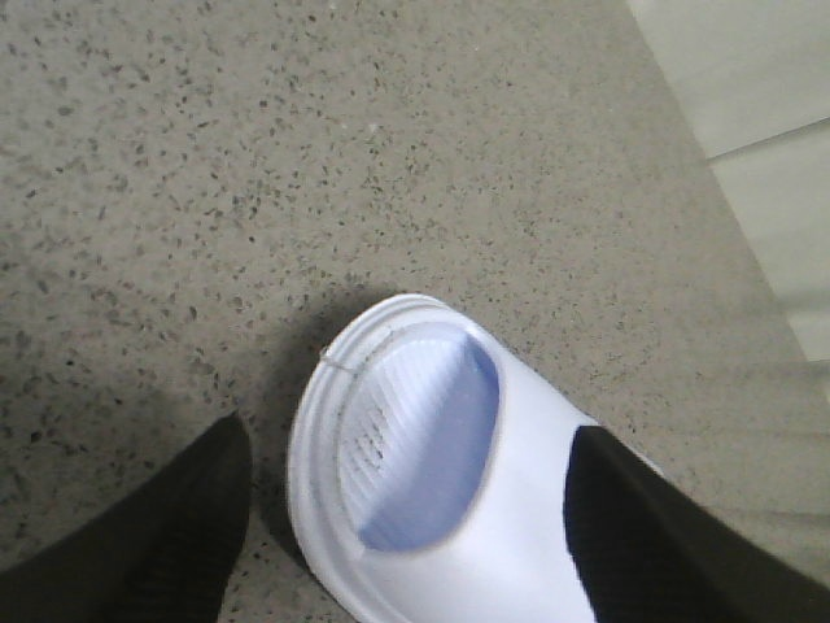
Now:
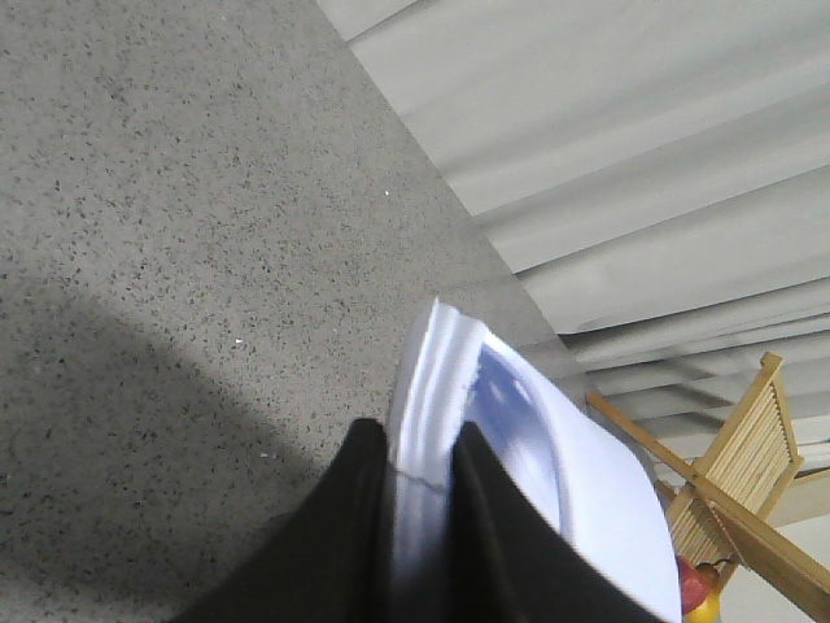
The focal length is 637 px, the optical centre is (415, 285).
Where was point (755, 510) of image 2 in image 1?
out of view
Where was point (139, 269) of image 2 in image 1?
hidden
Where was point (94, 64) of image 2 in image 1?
[516, 198]
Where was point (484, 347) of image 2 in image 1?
moved
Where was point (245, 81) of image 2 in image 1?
[627, 209]
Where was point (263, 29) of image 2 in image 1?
[645, 151]
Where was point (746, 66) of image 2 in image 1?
out of view
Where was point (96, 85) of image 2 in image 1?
[515, 220]
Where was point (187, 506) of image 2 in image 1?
out of view
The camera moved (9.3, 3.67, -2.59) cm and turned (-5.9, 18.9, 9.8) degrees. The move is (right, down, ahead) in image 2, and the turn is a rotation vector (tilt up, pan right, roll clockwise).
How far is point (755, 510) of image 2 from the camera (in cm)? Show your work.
Match in image 1: out of view, so can't triangulate
Estimated depth ≈ 114.5 cm
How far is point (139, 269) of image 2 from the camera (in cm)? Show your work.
Match in image 1: hidden, so can't triangulate
Estimated depth ≈ 29.8 cm
